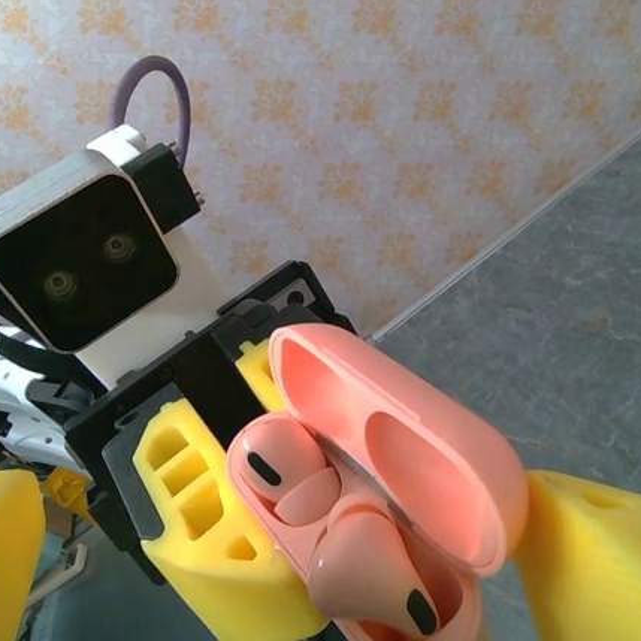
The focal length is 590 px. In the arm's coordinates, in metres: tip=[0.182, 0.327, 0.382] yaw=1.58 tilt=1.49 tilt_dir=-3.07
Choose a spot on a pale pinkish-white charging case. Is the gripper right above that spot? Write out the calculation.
Pale pinkish-white charging case: at (398, 440)
Spot straight below the gripper: (316, 530)
Error right in the image: about 0.020 m
Error up in the image: about 0.006 m
Image right, in the arm's axes = (cos(yaw), sin(yaw)) = (cos(1.58), sin(1.58)) = (-0.009, 1.000)
Image up, in the arm's axes = (-sin(yaw), cos(yaw)) = (-1.000, -0.009)
Move = error right * image right + error up * image up = 0.020 * (-0.009, 1.000) + 0.006 * (-1.000, -0.009) = (-0.006, 0.020) m
New position = tip + move = (0.182, 0.327) + (-0.006, 0.020) = (0.176, 0.347) m
Length of the move = sqrt((-0.006)^2 + 0.020^2) = 0.021 m
Lined up (within 0.02 m)? 0.021 >= 0.02, so no
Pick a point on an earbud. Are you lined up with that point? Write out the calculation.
Earbud: at (286, 468)
Spot straight below the gripper: (316, 530)
Error right in the image: about -0.003 m
Error up in the image: about 0.012 m
Image right, in the arm's axes = (cos(yaw), sin(yaw)) = (cos(1.58), sin(1.58)) = (-0.009, 1.000)
Image up, in the arm's axes = (-sin(yaw), cos(yaw)) = (-1.000, -0.009)
Move = error right * image right + error up * image up = -0.003 * (-0.009, 1.000) + 0.012 * (-1.000, -0.009) = (-0.012, -0.003) m
New position = tip + move = (0.182, 0.327) + (-0.012, -0.003) = (0.170, 0.324) m
Length of the move = sqrt((-0.012)^2 + (-0.003)^2) = 0.012 m
Lined up (within 0.02 m)? 0.012 < 0.02, so yes
